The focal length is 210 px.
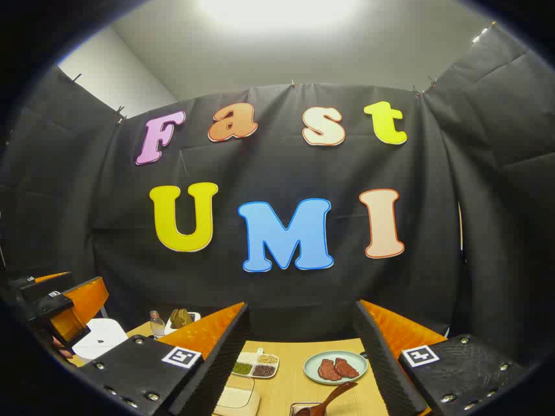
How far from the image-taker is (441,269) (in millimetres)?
637

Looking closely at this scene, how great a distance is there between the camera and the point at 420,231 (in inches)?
27.63

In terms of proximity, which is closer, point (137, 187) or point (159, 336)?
point (159, 336)

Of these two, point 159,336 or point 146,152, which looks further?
point 146,152

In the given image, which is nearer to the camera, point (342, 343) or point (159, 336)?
point (159, 336)

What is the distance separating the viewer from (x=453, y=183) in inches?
27.43

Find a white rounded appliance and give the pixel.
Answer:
[98, 337]

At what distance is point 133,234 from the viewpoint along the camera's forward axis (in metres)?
0.782

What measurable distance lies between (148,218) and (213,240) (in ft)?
1.122

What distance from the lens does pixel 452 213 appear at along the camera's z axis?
673mm

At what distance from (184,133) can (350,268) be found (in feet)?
3.376

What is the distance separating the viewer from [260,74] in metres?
1.714

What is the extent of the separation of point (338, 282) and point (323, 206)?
34.6 cm

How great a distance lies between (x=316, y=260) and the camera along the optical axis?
29.63 inches

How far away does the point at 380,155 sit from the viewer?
80.4 cm

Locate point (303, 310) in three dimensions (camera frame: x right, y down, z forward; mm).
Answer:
(91, 454, 718)

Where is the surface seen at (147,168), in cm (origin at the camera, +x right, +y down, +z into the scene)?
(-62.8, -22.0, 83.4)

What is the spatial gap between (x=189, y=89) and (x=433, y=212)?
8.432 feet

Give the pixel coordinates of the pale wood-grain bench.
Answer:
[288, 388]
